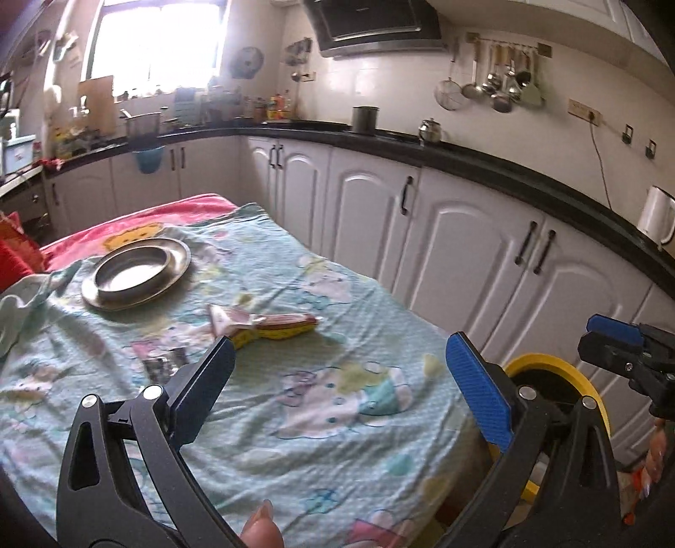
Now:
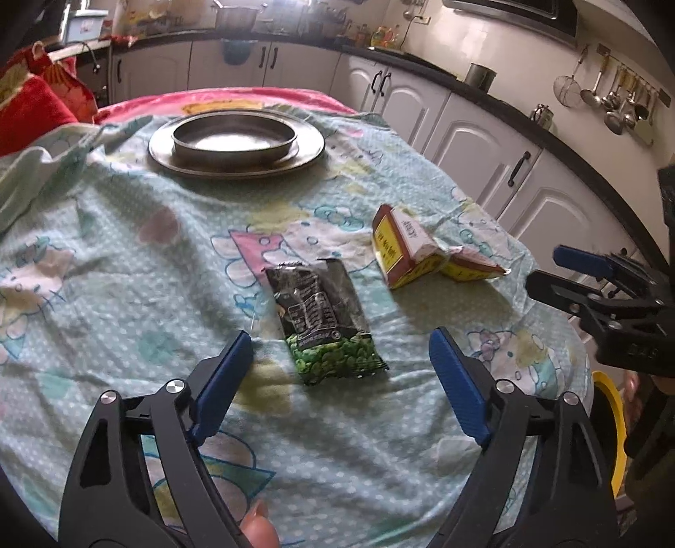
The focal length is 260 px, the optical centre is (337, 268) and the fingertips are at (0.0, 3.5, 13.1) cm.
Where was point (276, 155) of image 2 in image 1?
[155, 281]
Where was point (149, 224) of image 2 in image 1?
[91, 345]
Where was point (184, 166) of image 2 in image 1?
[103, 304]
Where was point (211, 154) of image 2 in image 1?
[117, 293]
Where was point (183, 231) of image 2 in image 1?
[106, 347]
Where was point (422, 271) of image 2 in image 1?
[244, 341]
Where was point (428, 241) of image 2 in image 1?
[230, 322]
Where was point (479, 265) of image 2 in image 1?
[286, 324]
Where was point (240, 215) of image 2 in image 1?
[136, 331]
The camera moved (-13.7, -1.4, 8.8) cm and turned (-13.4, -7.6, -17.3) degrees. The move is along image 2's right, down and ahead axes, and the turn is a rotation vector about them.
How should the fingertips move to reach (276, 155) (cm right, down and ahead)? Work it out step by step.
Match in image 1: (155, 281)
Lens distortion: too large to triangulate
Estimated depth ~ 21.7 cm
Right of the camera ~ -5.5 cm
Down from the camera ~ -10.3 cm
Offset = (right, down, depth) - fingertips = (-5.5, -10.3, 21.7) - (0.0, 3.5, 13.1) = (-5.5, -13.8, 8.6) cm
Between the fingers? no
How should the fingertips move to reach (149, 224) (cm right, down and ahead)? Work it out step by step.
Match in image 1: (91, 345)
Lens distortion: too large to triangulate
Estimated depth ~ 14.3 cm
Right of the camera ~ -12.9 cm
Down from the camera ~ -3.0 cm
Offset = (right, down, depth) - fingertips = (-12.9, -3.0, 14.3) - (0.0, 3.5, 13.1) = (-12.9, -6.5, 1.2) cm
Between the fingers? no
